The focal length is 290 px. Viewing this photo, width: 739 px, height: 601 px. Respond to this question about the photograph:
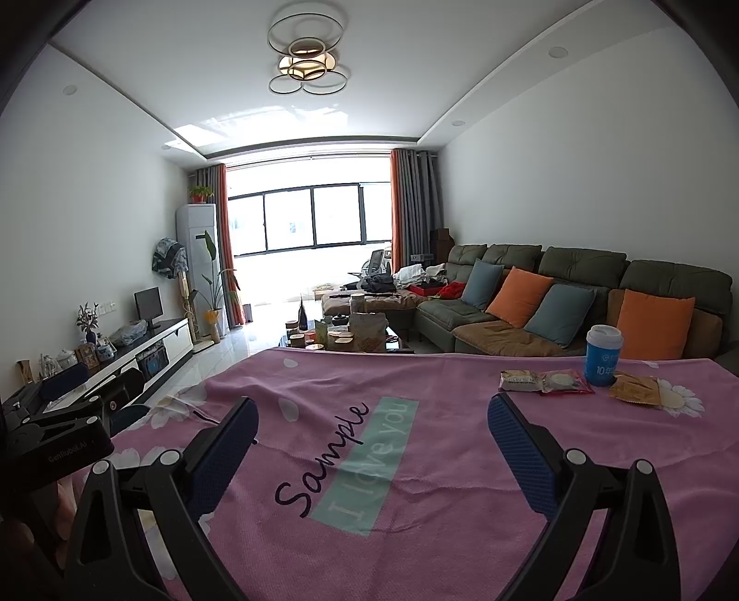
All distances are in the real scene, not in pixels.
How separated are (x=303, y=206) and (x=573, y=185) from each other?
413.3 centimetres

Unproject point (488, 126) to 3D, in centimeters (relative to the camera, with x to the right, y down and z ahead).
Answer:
(112.6, -187.6, 212.0)

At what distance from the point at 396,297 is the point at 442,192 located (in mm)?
1899

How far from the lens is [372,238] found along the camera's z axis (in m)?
4.761

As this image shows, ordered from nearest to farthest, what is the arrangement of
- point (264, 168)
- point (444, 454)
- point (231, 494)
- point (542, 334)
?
point (231, 494), point (444, 454), point (542, 334), point (264, 168)

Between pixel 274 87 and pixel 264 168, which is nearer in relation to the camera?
pixel 274 87

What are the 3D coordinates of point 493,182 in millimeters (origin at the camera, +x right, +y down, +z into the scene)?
(1136, -1293, 2280)

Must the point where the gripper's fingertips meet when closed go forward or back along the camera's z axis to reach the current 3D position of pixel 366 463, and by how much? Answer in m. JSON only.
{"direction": "forward", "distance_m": 0.090}

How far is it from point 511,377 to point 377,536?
25.0cm

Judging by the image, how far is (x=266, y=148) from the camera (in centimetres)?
273.8

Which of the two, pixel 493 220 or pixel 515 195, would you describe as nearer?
pixel 515 195

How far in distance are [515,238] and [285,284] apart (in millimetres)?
3642

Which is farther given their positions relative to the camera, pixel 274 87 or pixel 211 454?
pixel 274 87

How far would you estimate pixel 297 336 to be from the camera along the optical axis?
1190mm

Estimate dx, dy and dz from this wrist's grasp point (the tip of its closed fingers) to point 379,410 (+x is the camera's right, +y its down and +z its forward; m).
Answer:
(0.007, 0.063, 0.172)

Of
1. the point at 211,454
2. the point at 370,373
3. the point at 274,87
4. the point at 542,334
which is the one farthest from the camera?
the point at 274,87

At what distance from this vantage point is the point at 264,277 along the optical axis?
451.5cm

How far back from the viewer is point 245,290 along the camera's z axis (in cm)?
401.3

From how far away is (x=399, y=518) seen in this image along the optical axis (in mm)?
163

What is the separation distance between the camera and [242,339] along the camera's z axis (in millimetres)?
3006

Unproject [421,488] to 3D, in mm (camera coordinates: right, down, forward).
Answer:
(38, 129, 189)

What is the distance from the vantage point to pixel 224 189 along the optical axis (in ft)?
9.938

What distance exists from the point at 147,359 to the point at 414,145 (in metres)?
3.696

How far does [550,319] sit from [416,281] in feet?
5.487

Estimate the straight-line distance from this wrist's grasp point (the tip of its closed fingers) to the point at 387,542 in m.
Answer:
0.108

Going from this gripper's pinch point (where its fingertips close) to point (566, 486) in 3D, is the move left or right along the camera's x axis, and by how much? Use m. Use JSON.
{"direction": "right", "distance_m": 0.050}

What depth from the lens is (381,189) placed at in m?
4.541
